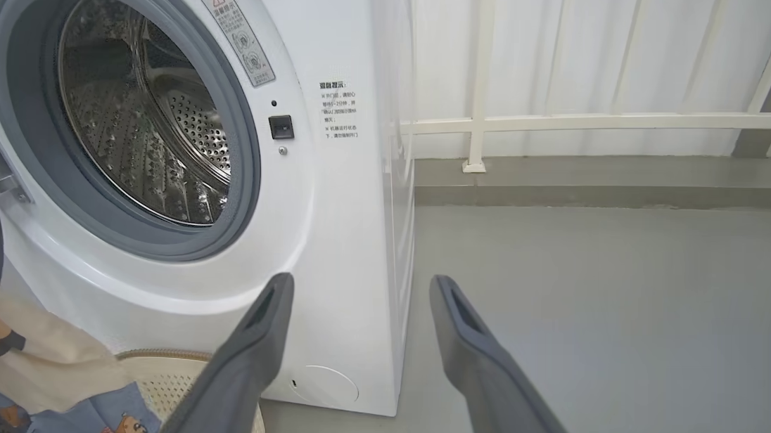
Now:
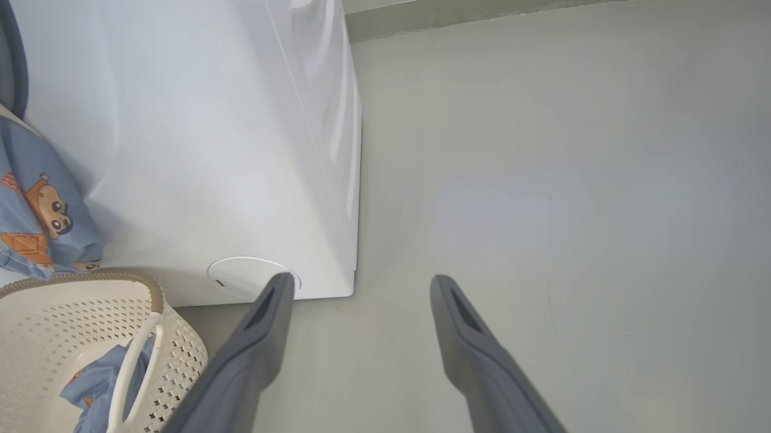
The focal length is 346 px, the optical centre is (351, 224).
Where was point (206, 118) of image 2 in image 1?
[345, 275]
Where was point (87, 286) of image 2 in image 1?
[195, 363]
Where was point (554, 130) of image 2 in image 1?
[572, 307]
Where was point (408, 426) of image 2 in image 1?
out of view
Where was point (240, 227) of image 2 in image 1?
[333, 342]
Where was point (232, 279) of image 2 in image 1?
[305, 381]
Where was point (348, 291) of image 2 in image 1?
[392, 411]
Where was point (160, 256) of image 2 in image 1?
hidden
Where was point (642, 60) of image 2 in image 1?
[648, 260]
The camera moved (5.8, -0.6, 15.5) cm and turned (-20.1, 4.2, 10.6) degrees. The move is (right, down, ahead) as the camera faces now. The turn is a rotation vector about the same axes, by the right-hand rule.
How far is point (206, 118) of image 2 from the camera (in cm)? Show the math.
In image 1: (345, 275)
Lens distortion: small
Without the rotation = (345, 275) rotated by (20.1, -4.2, -10.6) degrees = (317, 156)
Disparity in x = 317 - 206 = 111 px
Pixels from centre = 317 - 351 = -34 px
Depth = (focal length * move right - pixels from centre * move ahead) / disparity = (346 * 5.8 - (-34) * 15.5) / 111 = (2006.8 - (-527)) / 111 = 2533.8 / 111 = 22.8 cm
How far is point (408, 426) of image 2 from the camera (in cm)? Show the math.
In image 1: out of view, so can't triangulate
Depth by eye ≈ 35.0 cm
